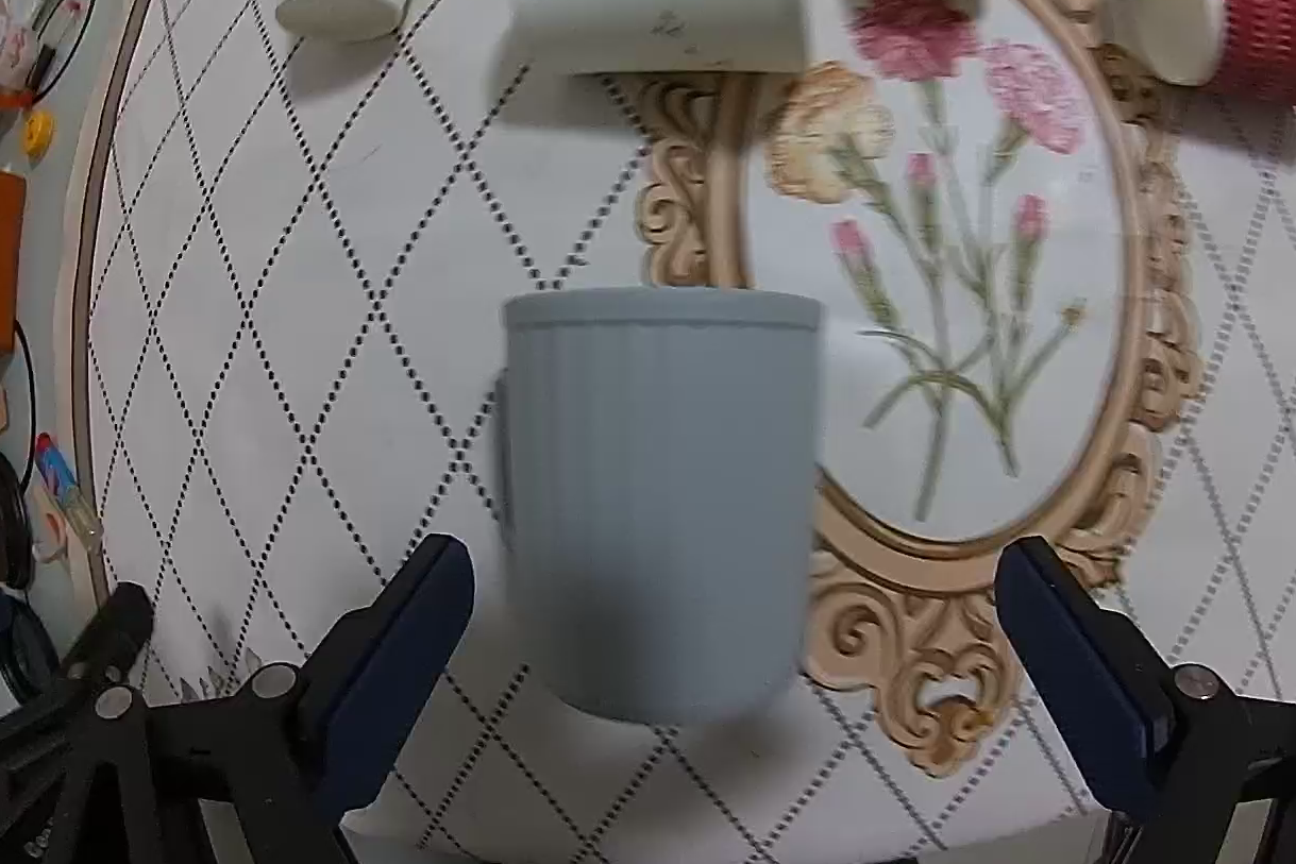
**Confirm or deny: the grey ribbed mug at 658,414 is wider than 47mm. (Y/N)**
Y.

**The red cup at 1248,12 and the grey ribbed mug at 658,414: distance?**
251mm.

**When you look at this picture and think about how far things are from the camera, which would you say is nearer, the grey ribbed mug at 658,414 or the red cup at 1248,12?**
The grey ribbed mug.

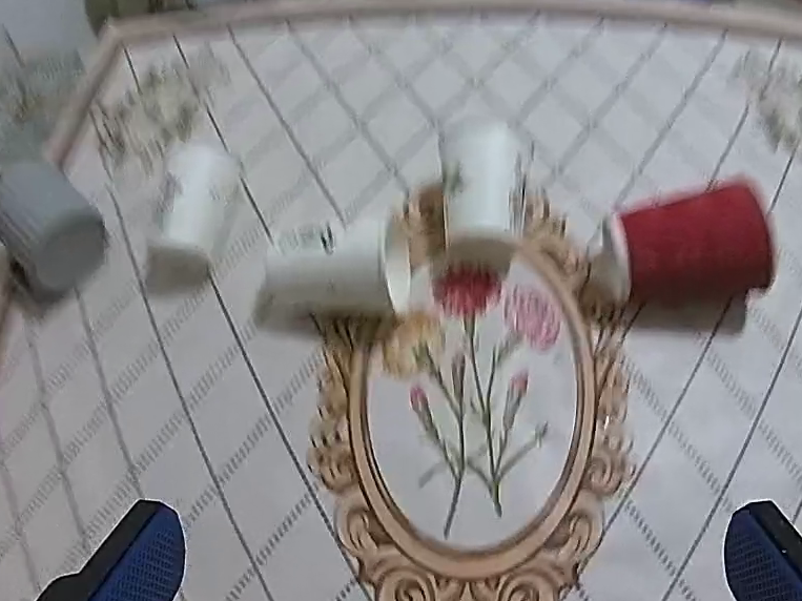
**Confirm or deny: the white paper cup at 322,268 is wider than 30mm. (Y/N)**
Y.

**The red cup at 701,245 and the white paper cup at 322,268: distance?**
255mm.

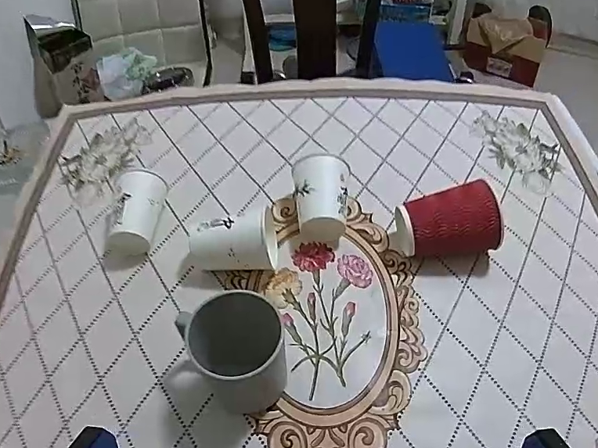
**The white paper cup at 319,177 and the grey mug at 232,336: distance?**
224mm.

